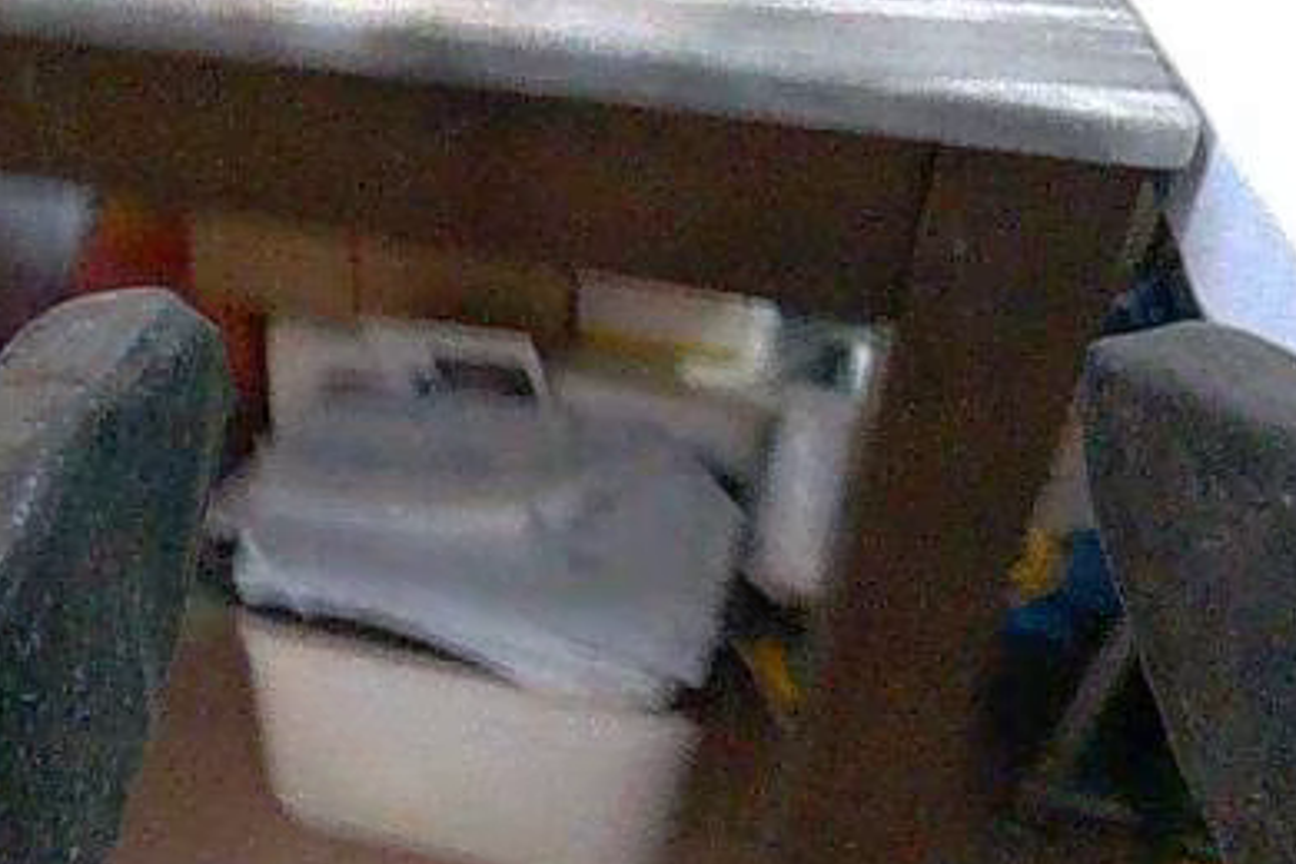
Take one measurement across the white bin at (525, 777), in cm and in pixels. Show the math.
Physical size: about 29.3 cm
Edges: (261, 714), (672, 812)
Size in pixels = sqrt((672 - 261)^2 + (812 - 714)^2) = 423 px
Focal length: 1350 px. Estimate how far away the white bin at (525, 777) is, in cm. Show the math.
Depth = focal length * physical size / size in pixels = 1350 * 29.3 / 423 = 93.5 cm
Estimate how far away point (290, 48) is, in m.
0.427
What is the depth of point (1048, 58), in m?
0.413
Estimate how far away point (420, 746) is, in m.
0.925
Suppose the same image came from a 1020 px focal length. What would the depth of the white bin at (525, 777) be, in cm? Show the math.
Depth = focal length * physical size / size in pixels = 1020 * 29.3 / 423 = 70.7 cm
